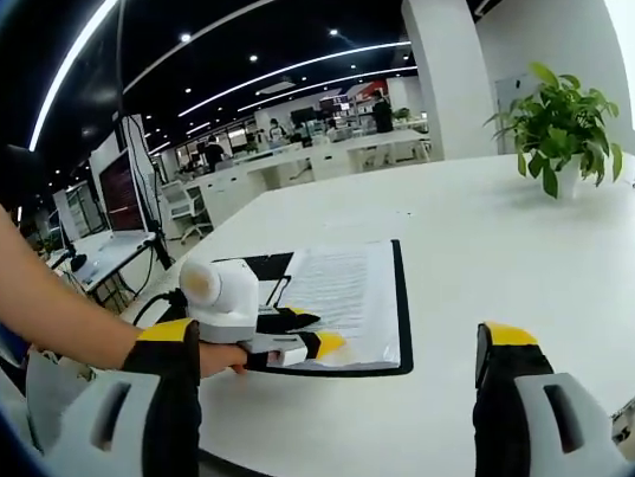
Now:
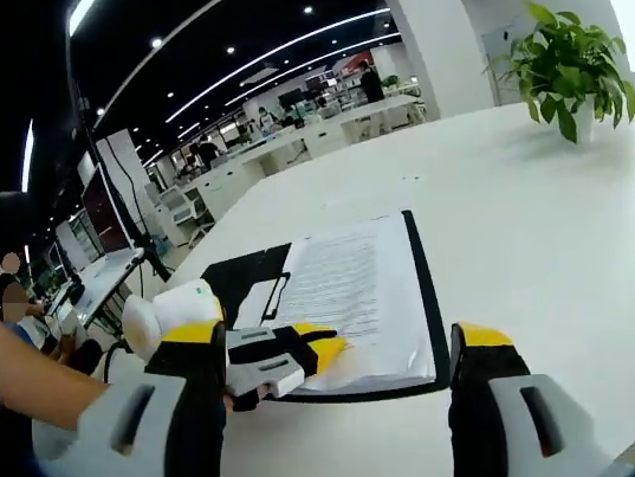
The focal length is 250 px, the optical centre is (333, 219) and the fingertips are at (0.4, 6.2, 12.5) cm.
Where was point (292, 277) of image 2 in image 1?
[293, 280]
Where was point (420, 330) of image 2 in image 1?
[393, 330]
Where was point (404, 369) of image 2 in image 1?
[380, 357]
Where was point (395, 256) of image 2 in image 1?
[381, 274]
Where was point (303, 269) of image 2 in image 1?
[302, 274]
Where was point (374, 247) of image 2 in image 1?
[365, 265]
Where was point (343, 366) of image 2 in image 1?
[332, 351]
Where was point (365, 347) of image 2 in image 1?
[351, 338]
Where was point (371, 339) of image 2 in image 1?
[356, 332]
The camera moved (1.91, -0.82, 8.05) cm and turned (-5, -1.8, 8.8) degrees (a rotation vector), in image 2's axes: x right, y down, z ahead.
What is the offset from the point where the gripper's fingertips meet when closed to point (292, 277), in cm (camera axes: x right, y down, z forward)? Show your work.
Match in image 1: (293, 280)
Lens distortion: small
Without the rotation = (293, 280) rotated by (5, 1.8, -8.8) degrees = (310, 262)
Parallax in x = 310 - 292 = 18 px
Pixels from centre = 310 - 333 = -23 px
Depth = (focal length × move right - pixels from centre × move ahead) / parallax = (250 × 1.91 - (-23) × 8.05) / 18 = (477.5 - (-185.15)) / 18 = 662.65 / 18 = 36.8 cm
Right of the camera ≈ -6.1 cm
Down from the camera ≈ 8.8 cm
Offset = (right, down, depth) - fingertips = (-6.1, 8.8, 36.8) - (0.4, 6.2, 12.5) = (-6.5, 2.6, 24.3) cm
Between the fingers? no
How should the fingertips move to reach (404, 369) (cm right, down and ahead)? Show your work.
Match in image 1: (380, 357)
Lens distortion: too large to triangulate
Estimated depth ≈ 18.3 cm
Right of the camera ≈ 6.2 cm
Down from the camera ≈ 13.1 cm
Offset = (right, down, depth) - fingertips = (6.2, 13.1, 18.3) - (0.4, 6.2, 12.5) = (5.8, 6.9, 5.8) cm
Between the fingers? no
